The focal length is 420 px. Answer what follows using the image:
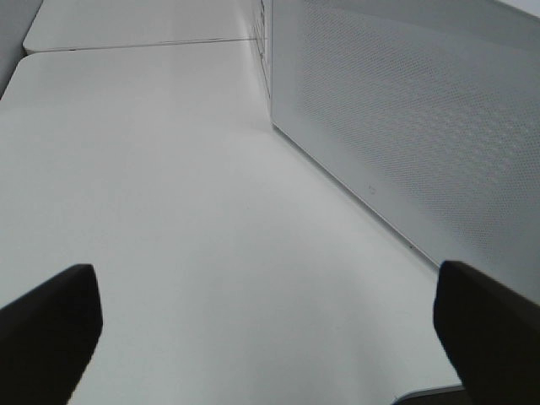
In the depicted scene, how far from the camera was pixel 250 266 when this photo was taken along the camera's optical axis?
0.42 m

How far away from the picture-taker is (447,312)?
11.5 centimetres

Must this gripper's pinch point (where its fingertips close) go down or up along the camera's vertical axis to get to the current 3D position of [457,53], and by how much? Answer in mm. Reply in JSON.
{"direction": "up", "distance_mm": 121}

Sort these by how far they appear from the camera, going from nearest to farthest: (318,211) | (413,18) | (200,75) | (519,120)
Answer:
(519,120) < (413,18) < (318,211) < (200,75)

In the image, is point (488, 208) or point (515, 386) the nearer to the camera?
point (515, 386)

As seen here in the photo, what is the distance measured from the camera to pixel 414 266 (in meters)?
0.42

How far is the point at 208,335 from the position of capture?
1.215 feet

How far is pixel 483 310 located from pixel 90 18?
80.3cm

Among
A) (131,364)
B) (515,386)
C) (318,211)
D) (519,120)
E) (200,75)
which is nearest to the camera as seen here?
(515,386)

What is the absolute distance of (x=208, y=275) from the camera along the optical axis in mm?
409

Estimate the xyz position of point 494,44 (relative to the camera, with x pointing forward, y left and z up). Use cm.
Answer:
(26.3, -14.2, 8.8)

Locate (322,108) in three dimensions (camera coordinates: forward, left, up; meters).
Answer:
(0.439, -0.057, 0.080)

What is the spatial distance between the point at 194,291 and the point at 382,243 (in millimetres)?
197

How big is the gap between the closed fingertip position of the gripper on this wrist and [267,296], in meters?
0.28

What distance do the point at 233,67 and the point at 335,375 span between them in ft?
1.51

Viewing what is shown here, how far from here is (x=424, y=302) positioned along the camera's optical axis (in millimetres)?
392

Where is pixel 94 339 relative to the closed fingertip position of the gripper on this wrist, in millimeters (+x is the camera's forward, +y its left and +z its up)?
(-5, 48, -11)

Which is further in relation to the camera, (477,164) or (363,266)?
(363,266)

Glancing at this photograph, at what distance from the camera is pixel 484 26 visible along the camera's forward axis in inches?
10.37

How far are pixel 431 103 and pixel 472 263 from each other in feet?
0.49

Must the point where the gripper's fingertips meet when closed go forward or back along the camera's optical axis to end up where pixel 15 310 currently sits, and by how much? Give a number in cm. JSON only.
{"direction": "back", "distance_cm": 3.1}

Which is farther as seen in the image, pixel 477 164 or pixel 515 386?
pixel 477 164

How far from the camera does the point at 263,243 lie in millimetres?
434

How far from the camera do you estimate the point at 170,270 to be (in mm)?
413

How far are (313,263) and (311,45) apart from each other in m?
0.21

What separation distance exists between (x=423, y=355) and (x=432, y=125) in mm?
196

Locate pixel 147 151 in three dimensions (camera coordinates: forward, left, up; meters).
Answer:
(0.524, 0.152, 0.041)
